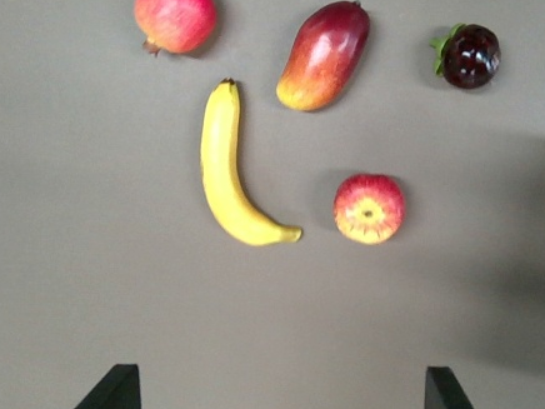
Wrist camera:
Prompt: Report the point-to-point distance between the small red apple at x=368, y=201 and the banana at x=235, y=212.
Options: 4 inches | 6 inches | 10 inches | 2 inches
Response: 6 inches

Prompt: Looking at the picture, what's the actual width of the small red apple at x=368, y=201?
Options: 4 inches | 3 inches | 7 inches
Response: 3 inches

